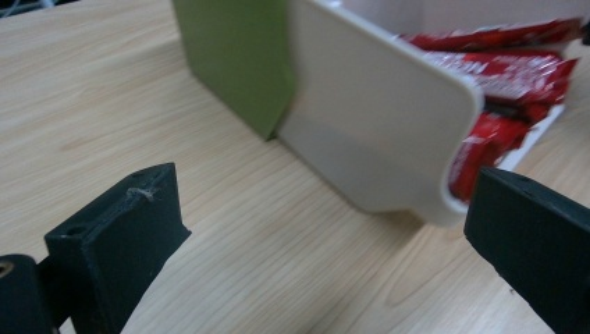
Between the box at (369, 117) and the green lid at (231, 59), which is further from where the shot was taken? The green lid.
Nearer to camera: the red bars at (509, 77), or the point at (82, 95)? The red bars at (509, 77).
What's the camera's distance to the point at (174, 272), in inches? 7 inches.
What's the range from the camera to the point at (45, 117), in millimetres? 242 millimetres.
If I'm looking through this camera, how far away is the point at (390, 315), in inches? 6 inches.
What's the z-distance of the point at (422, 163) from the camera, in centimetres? 13 centimetres.
